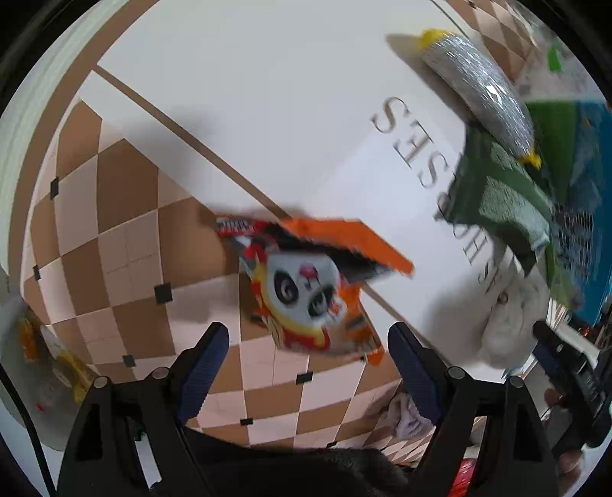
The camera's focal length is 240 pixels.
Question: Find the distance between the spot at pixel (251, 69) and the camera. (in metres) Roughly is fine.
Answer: 0.08 metres

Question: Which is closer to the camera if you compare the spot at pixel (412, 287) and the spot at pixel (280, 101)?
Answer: The spot at pixel (280, 101)

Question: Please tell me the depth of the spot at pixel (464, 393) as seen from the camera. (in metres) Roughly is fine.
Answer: 0.05 metres

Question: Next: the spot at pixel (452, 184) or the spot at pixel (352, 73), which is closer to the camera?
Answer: The spot at pixel (352, 73)

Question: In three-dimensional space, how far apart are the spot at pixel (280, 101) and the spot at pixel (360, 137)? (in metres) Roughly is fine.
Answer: 0.04 metres

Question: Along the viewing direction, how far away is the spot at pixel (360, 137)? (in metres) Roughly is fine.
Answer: 0.10 metres

